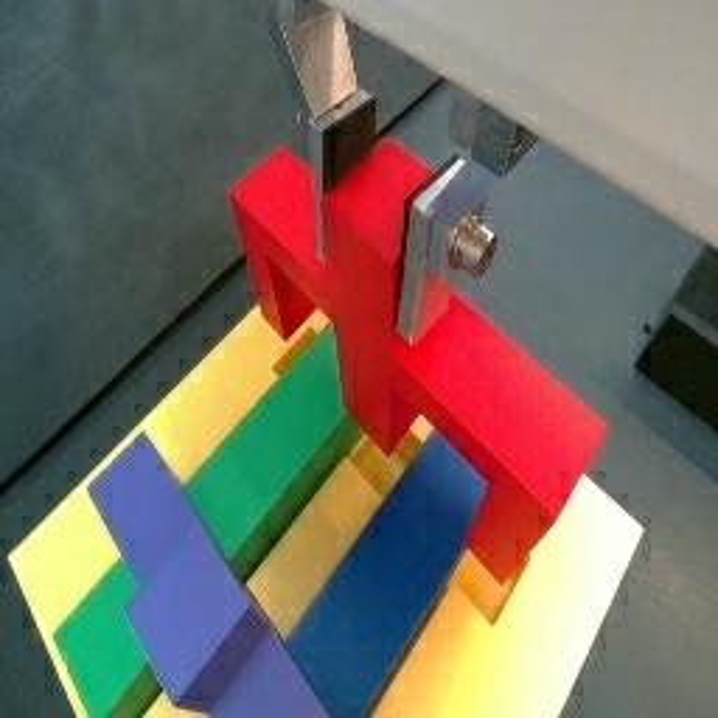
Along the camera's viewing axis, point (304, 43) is 11.5 centimetres out.
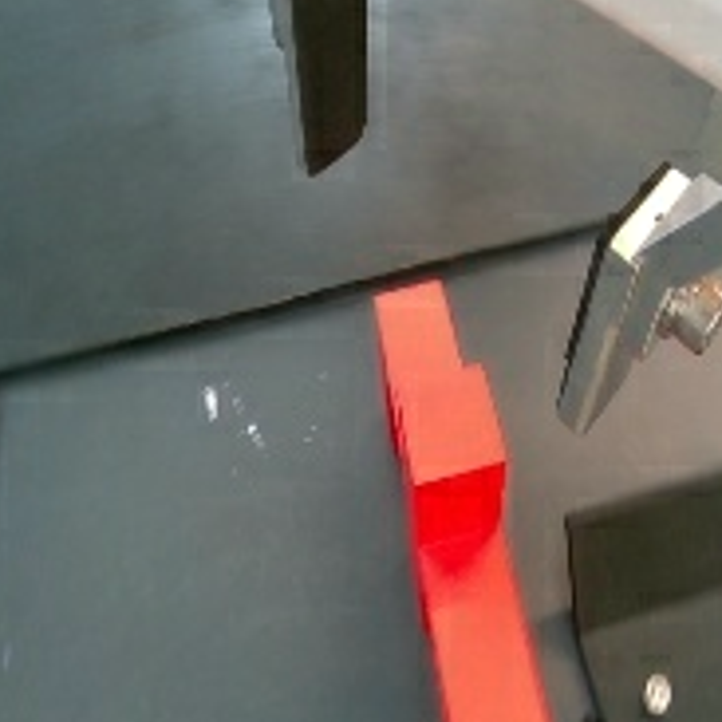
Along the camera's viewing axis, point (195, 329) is 36.8 centimetres out.
